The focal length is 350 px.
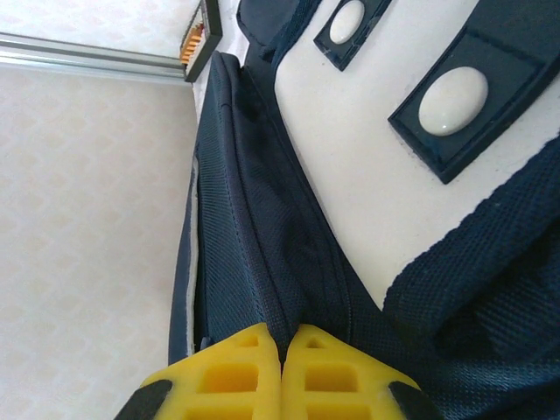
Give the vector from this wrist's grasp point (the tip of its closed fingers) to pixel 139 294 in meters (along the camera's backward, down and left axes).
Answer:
(-0.508, 0.107, 0.247)

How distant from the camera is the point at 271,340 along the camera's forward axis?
0.080 metres

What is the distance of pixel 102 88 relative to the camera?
0.622 meters

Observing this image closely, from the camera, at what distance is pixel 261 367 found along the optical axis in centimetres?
6.9

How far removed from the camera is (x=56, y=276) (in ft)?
1.781

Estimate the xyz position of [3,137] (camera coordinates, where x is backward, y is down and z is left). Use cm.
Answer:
(-53.5, -11.8, 43.3)

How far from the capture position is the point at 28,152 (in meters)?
0.549

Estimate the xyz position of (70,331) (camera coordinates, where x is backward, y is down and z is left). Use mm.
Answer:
(-542, 188, 333)

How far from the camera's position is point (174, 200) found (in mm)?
658

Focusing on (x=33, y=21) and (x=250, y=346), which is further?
(x=33, y=21)

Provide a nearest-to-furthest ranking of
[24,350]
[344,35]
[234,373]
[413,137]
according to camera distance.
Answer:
[234,373] < [413,137] < [344,35] < [24,350]

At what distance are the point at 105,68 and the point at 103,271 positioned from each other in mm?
362

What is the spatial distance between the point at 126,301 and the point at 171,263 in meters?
0.098

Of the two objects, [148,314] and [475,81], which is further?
[148,314]

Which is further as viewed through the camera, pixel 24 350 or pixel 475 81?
pixel 24 350

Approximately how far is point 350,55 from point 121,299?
0.578 meters

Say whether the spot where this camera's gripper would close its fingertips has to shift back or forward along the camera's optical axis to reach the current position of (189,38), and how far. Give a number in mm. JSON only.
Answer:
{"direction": "forward", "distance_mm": 455}

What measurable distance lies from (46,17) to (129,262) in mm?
397

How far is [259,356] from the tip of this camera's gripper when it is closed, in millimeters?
21

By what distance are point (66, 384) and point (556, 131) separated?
2.178 feet

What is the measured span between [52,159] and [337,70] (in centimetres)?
58.2

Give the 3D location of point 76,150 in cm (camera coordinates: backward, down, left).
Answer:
(-58.5, -10.8, 34.8)

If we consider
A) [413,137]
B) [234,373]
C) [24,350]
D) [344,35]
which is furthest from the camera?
[24,350]

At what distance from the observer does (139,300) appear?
0.600 metres

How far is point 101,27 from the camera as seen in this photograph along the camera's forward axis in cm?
54.6

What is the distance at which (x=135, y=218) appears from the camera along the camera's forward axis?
618 millimetres

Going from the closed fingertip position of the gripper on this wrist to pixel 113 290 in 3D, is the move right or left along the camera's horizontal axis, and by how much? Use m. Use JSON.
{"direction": "left", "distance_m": 0.283}
